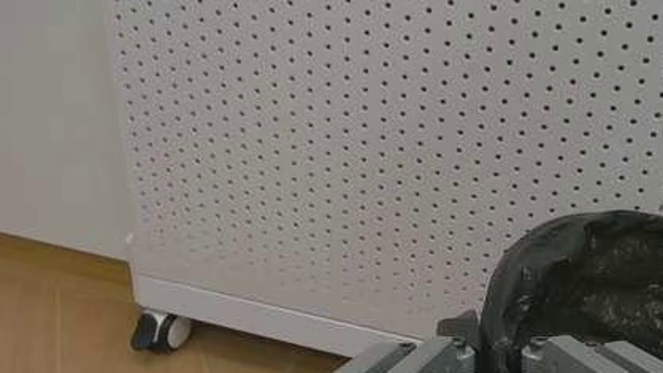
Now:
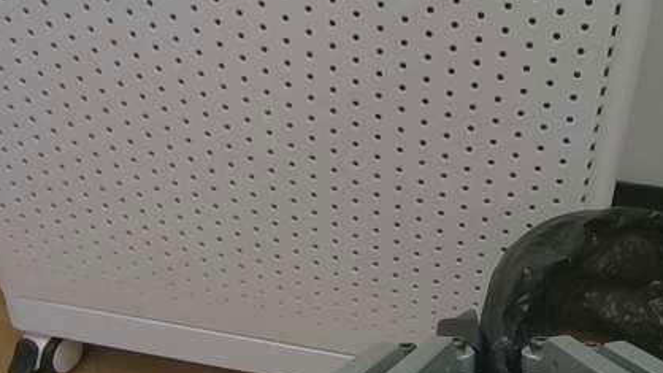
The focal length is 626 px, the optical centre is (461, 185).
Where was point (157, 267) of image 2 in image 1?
[270, 254]
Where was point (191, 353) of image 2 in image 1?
[291, 334]
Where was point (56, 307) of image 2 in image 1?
[176, 286]
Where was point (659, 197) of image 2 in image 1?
out of view
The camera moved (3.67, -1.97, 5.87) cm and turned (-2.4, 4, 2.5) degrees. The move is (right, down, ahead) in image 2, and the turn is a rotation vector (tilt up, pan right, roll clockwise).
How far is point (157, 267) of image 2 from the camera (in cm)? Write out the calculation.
In image 1: (270, 254)
Lens distortion: small
Without the rotation = (270, 254) rotated by (2.4, -4, -2.5) degrees = (225, 238)
Disparity in x = 225 - 157 = 68 px
Pixels from centre = 225 - 461 = -236 px
Depth = (focal length × move right - pixels from centre × move ahead) / disparity = (626 × 3.67 - (-236) × 5.87) / 68 = (2297.42 - (-1385.32)) / 68 = 3682.74 / 68 = 54.2 cm
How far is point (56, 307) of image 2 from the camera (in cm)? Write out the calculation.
In image 1: (176, 286)
Lens distortion: too large to triangulate
Depth ≈ 57.3 cm
